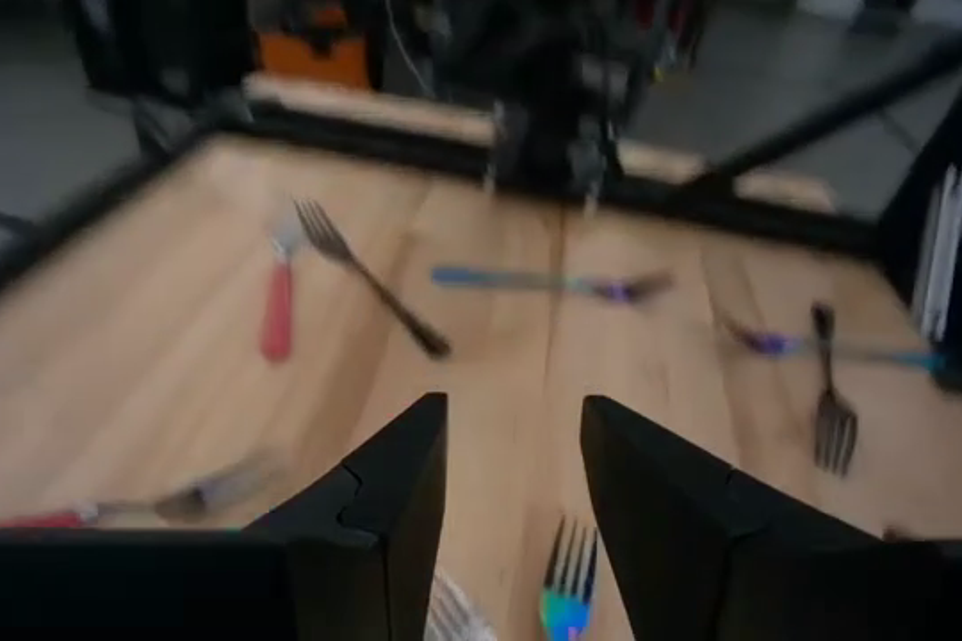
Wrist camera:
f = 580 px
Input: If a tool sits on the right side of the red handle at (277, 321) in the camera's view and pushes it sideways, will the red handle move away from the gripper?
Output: yes
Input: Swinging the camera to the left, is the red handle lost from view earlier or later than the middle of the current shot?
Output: later
